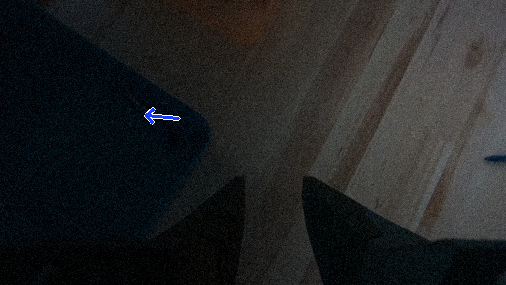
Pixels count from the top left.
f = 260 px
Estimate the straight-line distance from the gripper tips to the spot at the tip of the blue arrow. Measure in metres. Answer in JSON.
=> {"answer_m": 0.204}
